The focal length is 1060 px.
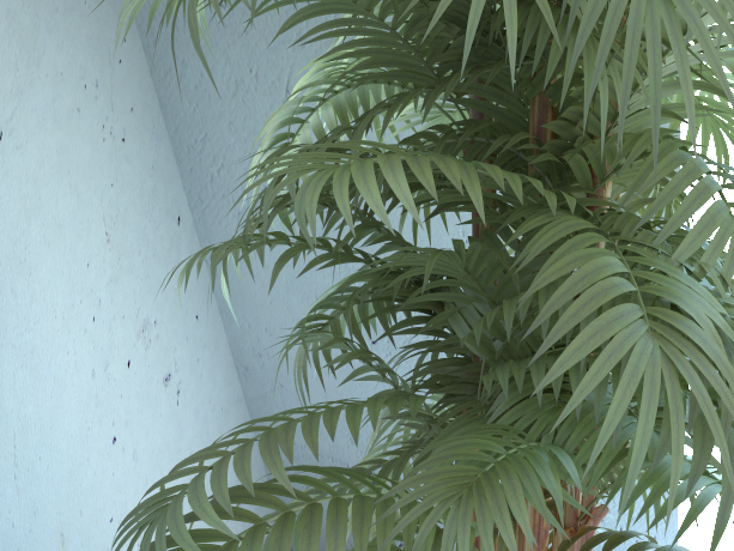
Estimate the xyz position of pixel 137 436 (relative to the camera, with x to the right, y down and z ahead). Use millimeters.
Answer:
(-512, 358, 2358)

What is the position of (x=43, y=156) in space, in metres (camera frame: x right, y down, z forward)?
(-0.61, -0.23, 1.99)

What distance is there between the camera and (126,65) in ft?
7.34

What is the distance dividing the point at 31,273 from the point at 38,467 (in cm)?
38

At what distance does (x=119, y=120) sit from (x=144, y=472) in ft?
2.59

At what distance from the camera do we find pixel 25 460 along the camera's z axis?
6.53 ft

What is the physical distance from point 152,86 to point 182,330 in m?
0.58

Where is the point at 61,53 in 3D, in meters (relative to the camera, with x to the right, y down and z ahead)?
(-0.59, -0.43, 2.02)

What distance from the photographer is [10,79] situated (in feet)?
6.19

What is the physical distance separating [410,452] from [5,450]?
1.06 m

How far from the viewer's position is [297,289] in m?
2.57

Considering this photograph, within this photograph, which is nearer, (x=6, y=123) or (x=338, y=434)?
(x=6, y=123)

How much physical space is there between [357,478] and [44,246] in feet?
3.99

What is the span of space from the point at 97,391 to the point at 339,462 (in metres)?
0.89

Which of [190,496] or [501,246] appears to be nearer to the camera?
[190,496]

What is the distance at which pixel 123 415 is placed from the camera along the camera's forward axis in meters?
2.30

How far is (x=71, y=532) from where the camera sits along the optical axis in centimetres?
214

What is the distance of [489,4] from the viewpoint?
3.47 feet

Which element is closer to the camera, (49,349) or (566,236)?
(566,236)

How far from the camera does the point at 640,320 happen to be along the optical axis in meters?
0.73

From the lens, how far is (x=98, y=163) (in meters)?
2.16

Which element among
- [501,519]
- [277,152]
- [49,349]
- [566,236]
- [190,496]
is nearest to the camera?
[501,519]

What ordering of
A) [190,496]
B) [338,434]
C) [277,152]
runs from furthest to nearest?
[338,434], [277,152], [190,496]
